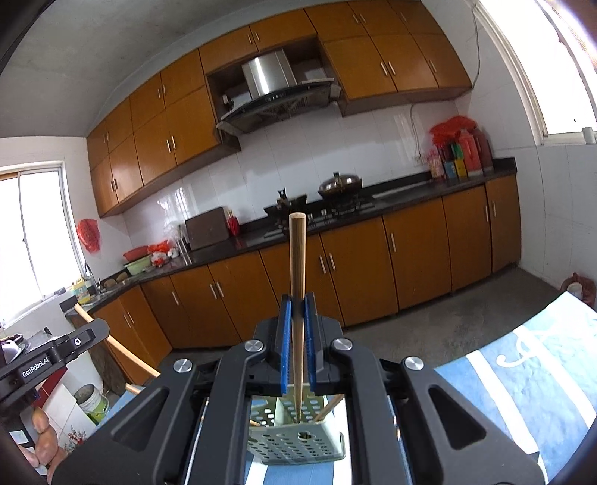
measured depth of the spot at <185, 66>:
1.28 metres
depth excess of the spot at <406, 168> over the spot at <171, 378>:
1.61 metres
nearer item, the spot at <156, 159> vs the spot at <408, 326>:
the spot at <408, 326>
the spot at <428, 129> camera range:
1.55 metres
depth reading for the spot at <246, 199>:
1.88 metres
